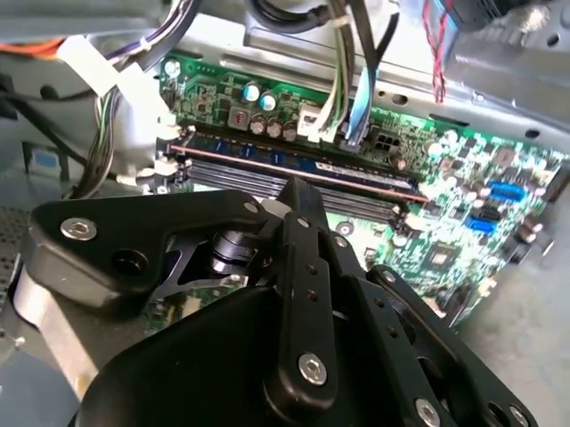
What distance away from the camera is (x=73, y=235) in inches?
2.67

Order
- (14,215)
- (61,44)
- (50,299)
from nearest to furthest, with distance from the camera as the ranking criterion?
(50,299) < (61,44) < (14,215)

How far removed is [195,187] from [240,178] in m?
0.03

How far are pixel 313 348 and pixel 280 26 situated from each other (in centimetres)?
16.4

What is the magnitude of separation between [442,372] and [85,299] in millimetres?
87

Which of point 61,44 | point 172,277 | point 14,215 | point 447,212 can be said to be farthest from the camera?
point 447,212

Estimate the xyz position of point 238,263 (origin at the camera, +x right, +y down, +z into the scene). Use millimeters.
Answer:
(-14, 16, 109)

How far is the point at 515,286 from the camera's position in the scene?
23.8 centimetres

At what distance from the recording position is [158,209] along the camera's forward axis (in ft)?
0.29

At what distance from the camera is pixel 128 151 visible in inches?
8.57

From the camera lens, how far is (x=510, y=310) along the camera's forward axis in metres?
0.24

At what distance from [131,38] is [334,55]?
104mm

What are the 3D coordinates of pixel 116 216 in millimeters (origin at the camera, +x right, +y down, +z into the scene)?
(-37, 1, 78)

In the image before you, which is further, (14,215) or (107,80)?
(14,215)

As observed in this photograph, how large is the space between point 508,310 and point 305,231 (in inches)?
8.02

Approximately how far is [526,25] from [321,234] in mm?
103

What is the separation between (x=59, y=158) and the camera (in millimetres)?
220

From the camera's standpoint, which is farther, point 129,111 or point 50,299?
point 129,111

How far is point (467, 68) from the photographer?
0.17 metres

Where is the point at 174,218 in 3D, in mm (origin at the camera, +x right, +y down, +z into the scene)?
(-27, 1, 88)

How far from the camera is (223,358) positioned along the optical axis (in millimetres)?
65

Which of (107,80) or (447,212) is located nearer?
(107,80)

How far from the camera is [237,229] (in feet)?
0.34
